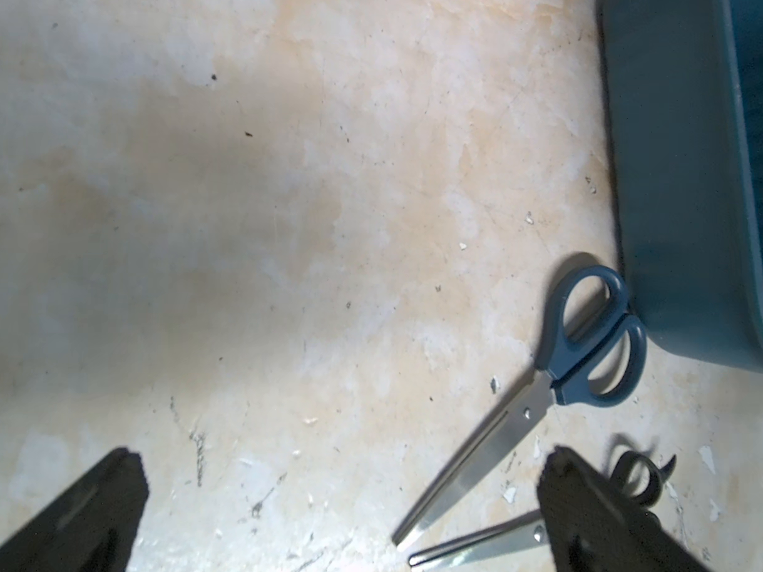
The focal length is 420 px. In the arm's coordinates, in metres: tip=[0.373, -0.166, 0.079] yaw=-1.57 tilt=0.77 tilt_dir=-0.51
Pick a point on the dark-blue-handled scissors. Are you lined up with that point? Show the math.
Dark-blue-handled scissors: at (566, 357)
Where the gripper would land if it went straight down: (276, 411)
Error right in the image ≈ 0.139 m
Error up in the image ≈ 0.012 m
Image right, in the arm's axes = (cos(yaw), sin(yaw)) = (cos(-1.57), sin(-1.57)) = (0.001, -1.000)
Image up, in the arm's axes = (-sin(yaw), cos(yaw)) = (1.000, 0.001)
Move = error right × image right + error up × image up = 0.139 × (0.001, -1.000) + 0.012 × (1.000, 0.001) = (0.012, -0.139) m
Goal = tip + move = (0.373, -0.166) + (0.012, -0.139) = (0.385, -0.305) m
Length of the move = √(0.012² + (-0.139)²) = 0.140 m
Lined up (within 0.02 m)? 0.140 ≥ 0.02, so no
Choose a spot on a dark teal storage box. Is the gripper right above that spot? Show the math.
Dark teal storage box: at (738, 315)
Where the gripper would land if it went straight down: (276, 411)
Error right in the image ≈ 0.187 m
Error up in the image ≈ 0.031 m
Image right, in the arm's axes = (cos(yaw), sin(yaw)) = (cos(-1.57), sin(-1.57)) = (0.001, -1.000)
Image up, in the arm's axes = (-sin(yaw), cos(yaw)) = (1.000, 0.001)
Move = error right × image right + error up × image up = 0.187 × (0.001, -1.000) + 0.031 × (1.000, 0.001) = (0.031, -0.187) m
Goal = tip + move = (0.373, -0.166) + (0.031, -0.187) = (0.404, -0.353) m
Length of the move = √(0.031² + (-0.187)²) = 0.190 m
Lined up (within 0.02 m)? 0.190 ≥ 0.02, so no
